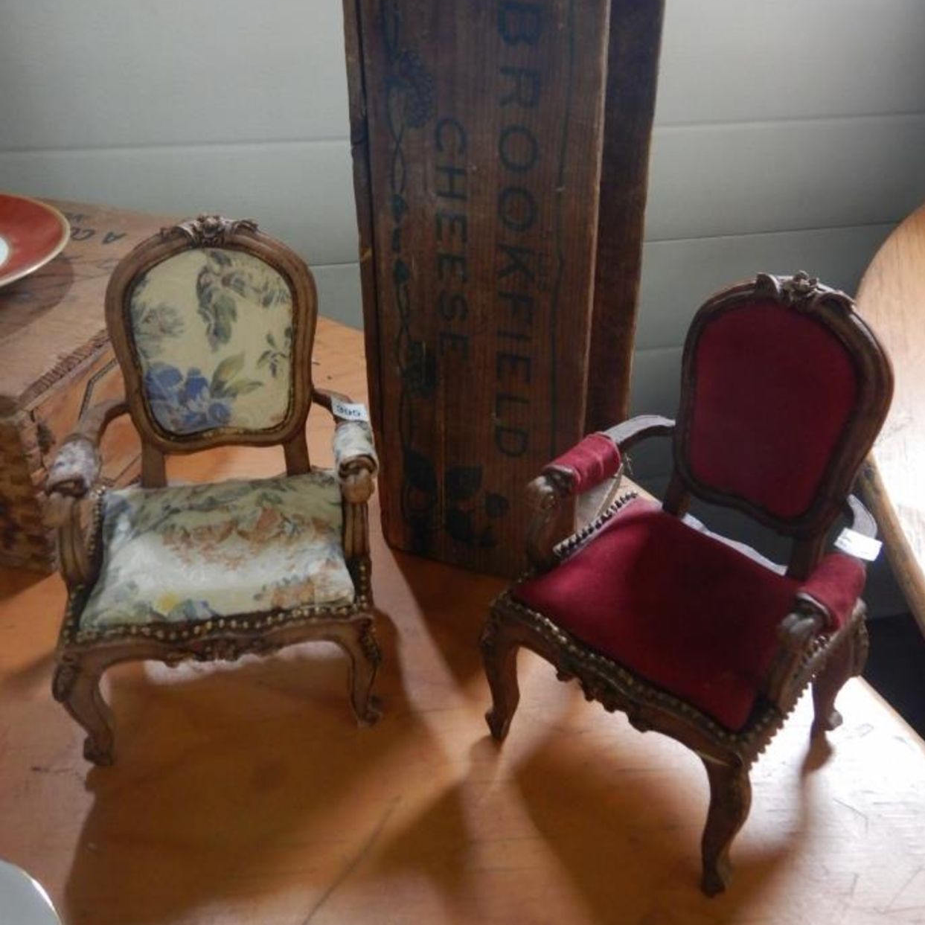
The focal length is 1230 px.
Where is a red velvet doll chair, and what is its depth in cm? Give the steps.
Pixel: (696, 583)
Edges: (705, 888), (821, 287)
Apparent size = √((821 - 705)² + (888 - 287)²) = 612 px
Actual size ≈ 20.6 cm
Distance from the camera = focal length · actual size / apparent size = 1230 · 20.6 / 612 = 41.4 cm
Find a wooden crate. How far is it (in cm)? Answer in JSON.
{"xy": [499, 111], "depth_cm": 41.1}
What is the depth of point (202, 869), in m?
0.383
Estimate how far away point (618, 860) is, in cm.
39.0
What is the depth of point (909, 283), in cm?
59.4
